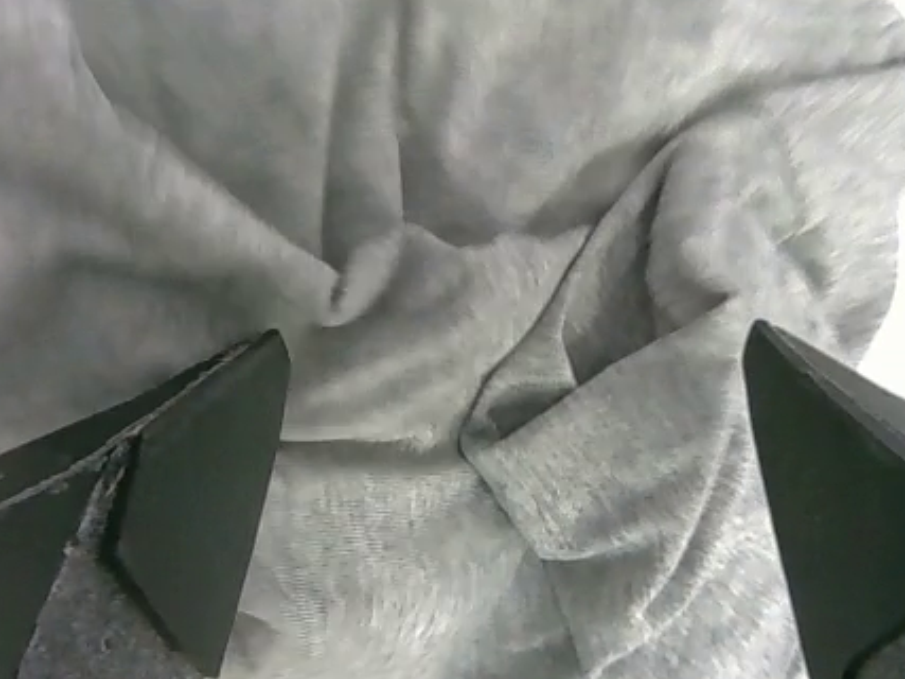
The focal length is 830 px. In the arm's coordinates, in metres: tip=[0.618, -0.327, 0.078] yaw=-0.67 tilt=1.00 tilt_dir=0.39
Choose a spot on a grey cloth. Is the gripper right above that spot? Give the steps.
Grey cloth: at (323, 54)
Spot straight below the gripper: (390, 322)
Error right in the picture ≈ -0.017 m
Error up in the picture ≈ 0.057 m
Picture right, in the arm's axes = (cos(yaw), sin(yaw)) = (cos(-0.67), sin(-0.67)) = (0.784, -0.621)
Picture up, in the arm's axes = (-sin(yaw), cos(yaw)) = (0.621, 0.784)
Move = error right × picture right + error up × picture up = -0.017 × (0.784, -0.621) + 0.057 × (0.621, 0.784) = (0.022, 0.055) m
Goal = tip + move = (0.618, -0.327) + (0.022, 0.055) = (0.640, -0.272) m
Length of the move = √(0.022² + 0.055²) = 0.059 m
Lined up (within 0.02 m)? 0.059 ≥ 0.02, so no
